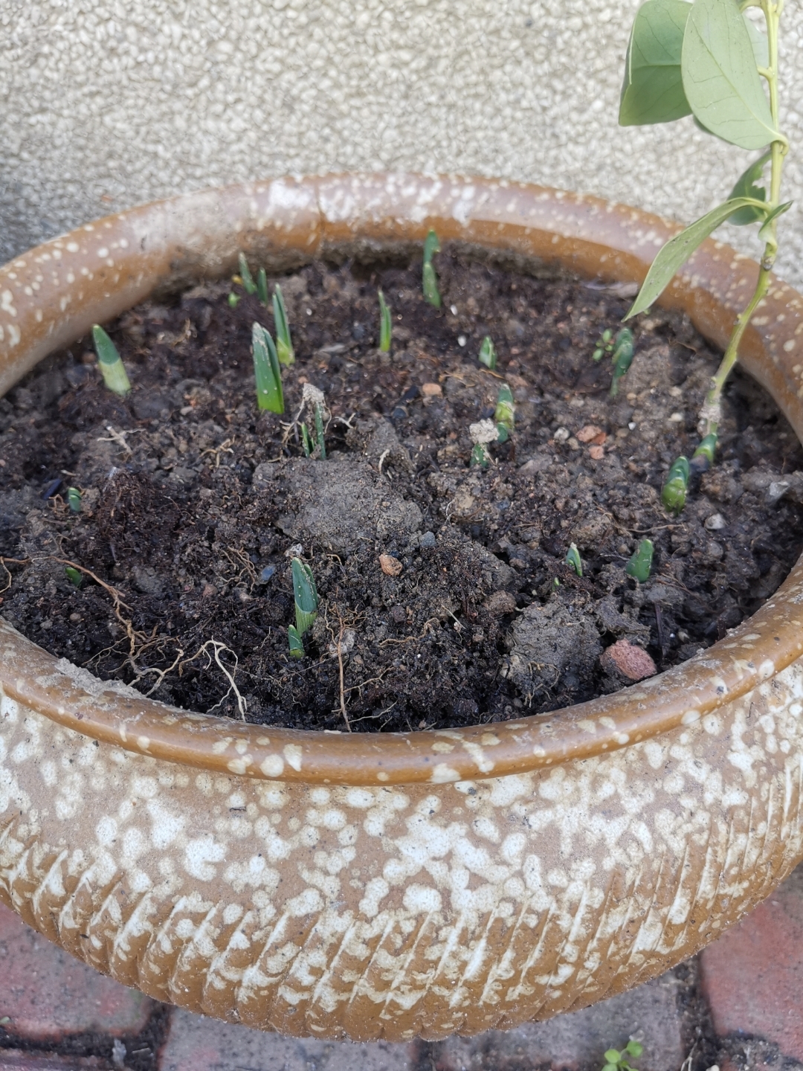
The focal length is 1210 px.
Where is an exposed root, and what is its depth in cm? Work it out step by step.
Pixel: (223, 669)
Edge pixels: (204, 644), (244, 720)
Apparent span = sqrt((244 - 204)^2 + (720 - 644)^2) = 86 px
Physical span ≈ 3.6 cm
Depth = focal length * physical span / apparent span = 1210 * 3.6 / 86 = 50.7 cm
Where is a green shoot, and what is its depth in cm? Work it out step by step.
Pixel: (267, 370)
Edge pixels: (258, 323), (274, 411)
Apparent span = sqrt((274 - 258)^2 + (411 - 323)^2) = 89 px
Physical span ≈ 4.3 cm
Depth = focal length * physical span / apparent span = 1210 * 4.3 / 89 = 58.5 cm
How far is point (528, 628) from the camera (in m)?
0.512
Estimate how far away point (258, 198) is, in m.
0.670
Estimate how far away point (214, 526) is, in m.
0.558
